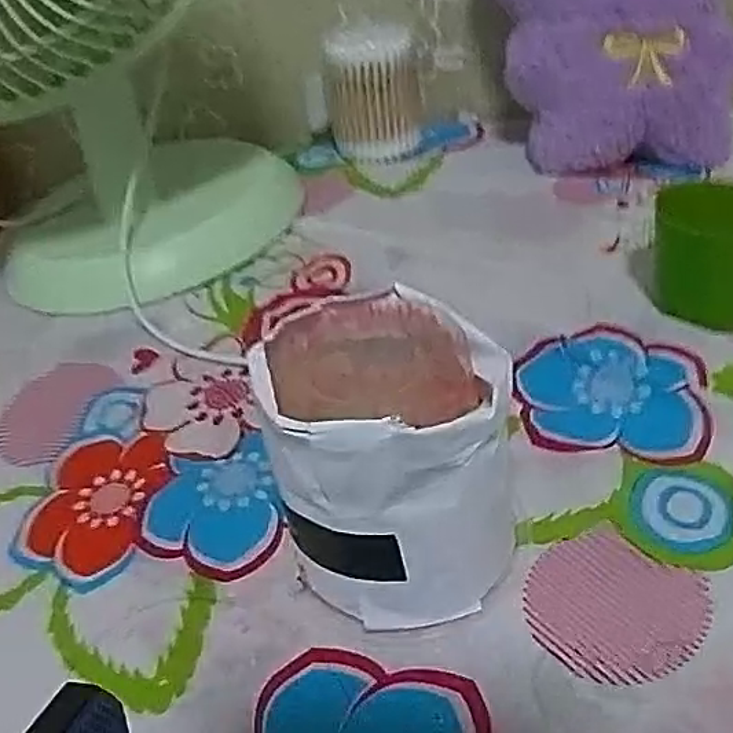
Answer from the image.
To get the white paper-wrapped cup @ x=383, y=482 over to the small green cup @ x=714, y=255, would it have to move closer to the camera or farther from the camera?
Farther
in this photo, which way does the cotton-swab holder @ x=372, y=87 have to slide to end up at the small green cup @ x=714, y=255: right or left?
Right
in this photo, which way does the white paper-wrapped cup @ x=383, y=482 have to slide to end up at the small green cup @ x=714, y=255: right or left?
Right
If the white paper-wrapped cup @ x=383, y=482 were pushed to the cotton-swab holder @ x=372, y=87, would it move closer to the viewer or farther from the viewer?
Farther
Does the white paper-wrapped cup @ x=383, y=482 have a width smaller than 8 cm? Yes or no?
Yes
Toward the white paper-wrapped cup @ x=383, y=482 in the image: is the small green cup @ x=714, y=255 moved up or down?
Down
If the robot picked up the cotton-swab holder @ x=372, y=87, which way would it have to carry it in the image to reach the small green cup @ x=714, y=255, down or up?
Down
